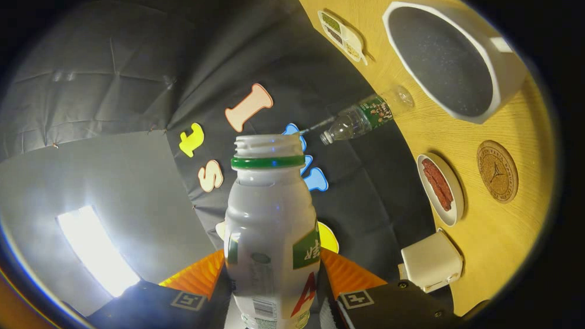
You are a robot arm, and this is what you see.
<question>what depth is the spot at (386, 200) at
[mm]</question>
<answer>701 millimetres.</answer>
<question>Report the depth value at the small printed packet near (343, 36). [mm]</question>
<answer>359 millimetres.</answer>
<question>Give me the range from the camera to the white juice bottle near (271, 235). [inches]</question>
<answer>3.3 inches.</answer>
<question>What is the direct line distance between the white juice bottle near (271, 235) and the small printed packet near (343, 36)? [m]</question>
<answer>0.503 metres.</answer>
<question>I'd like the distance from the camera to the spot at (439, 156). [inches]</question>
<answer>11.9 inches.</answer>
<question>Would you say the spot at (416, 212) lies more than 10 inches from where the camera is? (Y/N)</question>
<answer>Y.</answer>
